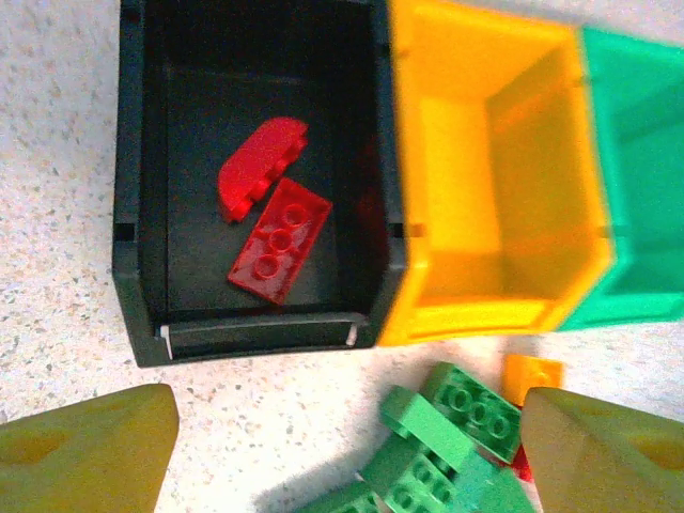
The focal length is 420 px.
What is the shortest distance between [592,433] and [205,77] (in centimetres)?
25.6

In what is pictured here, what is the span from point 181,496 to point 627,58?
0.369m

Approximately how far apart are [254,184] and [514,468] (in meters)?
0.231

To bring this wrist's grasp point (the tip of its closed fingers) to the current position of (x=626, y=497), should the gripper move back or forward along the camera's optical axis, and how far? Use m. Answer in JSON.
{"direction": "back", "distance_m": 0.033}

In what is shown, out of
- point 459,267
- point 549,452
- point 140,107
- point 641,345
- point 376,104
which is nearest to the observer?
point 549,452

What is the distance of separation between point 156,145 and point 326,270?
4.53 inches

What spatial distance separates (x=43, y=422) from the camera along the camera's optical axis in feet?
0.235

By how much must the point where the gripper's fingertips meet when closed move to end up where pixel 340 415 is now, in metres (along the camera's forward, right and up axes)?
(0.157, -0.002, -0.062)

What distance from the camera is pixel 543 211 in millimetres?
258

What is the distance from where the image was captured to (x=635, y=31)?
373 millimetres

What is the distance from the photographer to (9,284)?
0.209m

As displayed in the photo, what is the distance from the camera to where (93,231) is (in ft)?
0.732

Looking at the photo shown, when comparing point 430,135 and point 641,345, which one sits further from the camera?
point 641,345

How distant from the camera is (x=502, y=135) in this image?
290mm

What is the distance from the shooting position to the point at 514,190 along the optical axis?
0.922 feet

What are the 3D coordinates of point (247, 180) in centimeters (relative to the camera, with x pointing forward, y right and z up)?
(21.5, -4.9, 3.9)

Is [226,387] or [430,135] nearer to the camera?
[226,387]

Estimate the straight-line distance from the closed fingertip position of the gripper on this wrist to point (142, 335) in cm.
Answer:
12.1

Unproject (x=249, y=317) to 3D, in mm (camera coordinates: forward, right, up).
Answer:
(200, -44, -30)

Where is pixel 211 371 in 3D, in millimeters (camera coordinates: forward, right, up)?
(232, -73, -64)

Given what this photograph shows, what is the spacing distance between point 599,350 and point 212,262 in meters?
0.289

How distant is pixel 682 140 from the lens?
29.2 cm

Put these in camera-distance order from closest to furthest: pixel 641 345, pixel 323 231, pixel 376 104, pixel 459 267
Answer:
1. pixel 376 104
2. pixel 323 231
3. pixel 459 267
4. pixel 641 345

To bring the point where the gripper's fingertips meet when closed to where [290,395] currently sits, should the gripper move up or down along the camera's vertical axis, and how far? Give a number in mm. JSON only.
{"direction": "down", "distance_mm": 47}

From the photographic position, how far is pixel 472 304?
23.3 cm

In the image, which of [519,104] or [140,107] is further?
[519,104]

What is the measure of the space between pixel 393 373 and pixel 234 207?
141 millimetres
